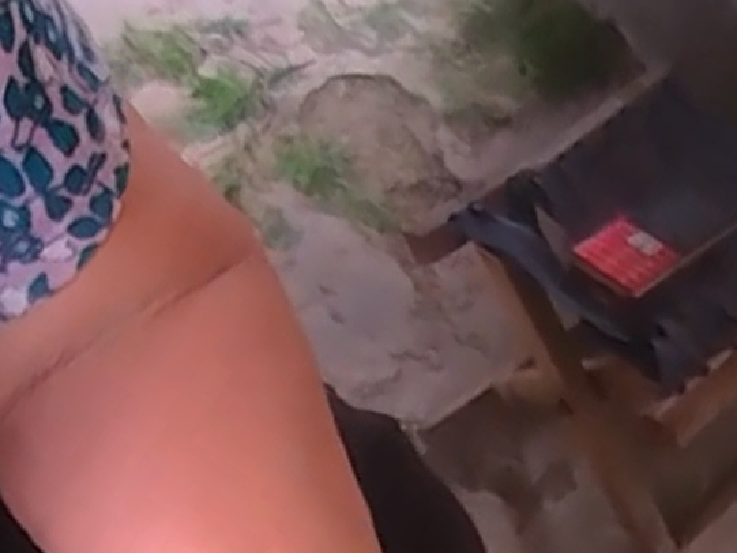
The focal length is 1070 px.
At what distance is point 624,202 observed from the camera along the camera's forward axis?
70.6 centimetres

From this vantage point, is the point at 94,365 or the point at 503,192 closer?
the point at 94,365

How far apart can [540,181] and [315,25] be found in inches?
24.98

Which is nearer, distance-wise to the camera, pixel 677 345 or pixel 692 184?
pixel 677 345

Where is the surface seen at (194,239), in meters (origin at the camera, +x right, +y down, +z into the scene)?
(-0.045, -0.010, 0.288)

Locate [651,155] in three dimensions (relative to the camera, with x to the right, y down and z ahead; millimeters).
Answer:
(199, -85, 740)

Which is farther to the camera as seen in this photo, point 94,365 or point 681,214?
point 681,214

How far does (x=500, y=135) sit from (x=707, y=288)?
486 millimetres

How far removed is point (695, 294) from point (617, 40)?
681 millimetres

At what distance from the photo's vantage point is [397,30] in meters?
1.279

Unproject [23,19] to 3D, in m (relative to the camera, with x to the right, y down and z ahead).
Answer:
(-0.076, -0.057, 0.249)

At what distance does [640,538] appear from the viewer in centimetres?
74.6

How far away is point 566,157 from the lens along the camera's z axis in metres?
0.721

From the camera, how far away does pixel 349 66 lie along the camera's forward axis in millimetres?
1217

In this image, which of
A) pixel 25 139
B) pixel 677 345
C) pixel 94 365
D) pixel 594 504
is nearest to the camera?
pixel 25 139

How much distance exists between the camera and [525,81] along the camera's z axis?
1.168 m

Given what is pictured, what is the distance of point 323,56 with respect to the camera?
4.009 feet

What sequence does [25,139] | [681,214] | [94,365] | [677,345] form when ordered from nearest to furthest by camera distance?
[25,139]
[94,365]
[677,345]
[681,214]

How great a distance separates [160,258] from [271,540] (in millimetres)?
81

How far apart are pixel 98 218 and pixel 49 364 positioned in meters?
0.046

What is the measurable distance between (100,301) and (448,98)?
923 mm

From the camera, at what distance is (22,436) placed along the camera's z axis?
29.4cm

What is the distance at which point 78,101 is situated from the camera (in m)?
0.264
